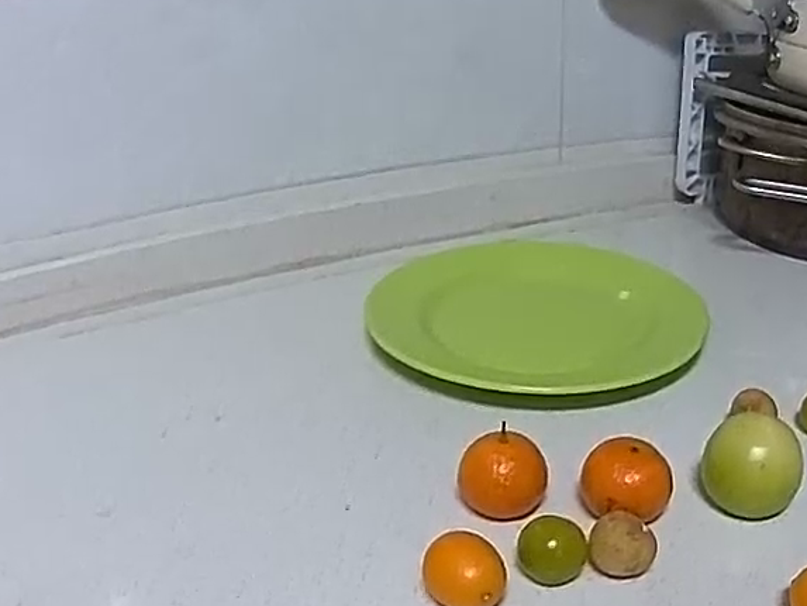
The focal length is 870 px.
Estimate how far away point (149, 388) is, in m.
0.508
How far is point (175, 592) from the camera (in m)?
0.353
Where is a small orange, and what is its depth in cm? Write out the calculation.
Position in the image: (621, 475)
Edges: (581, 471), (672, 484)
Size in the image = √((672 − 581)² + (484 − 471)²) = 92 px
Physical size ≈ 4.1 cm
Distance from the camera = focal length × physical size / size in the image = 870 × 4.1 / 92 = 38.8 cm
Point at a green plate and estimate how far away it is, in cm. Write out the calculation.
Position in the image: (489, 316)
Edges: (365, 310), (707, 326)
Size in the image = √((707 − 365)² + (326 − 310)²) = 342 px
Physical size ≈ 21.7 cm
Distance from the camera = focal length × physical size / size in the image = 870 × 21.7 / 342 = 55.2 cm
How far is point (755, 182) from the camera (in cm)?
62.7
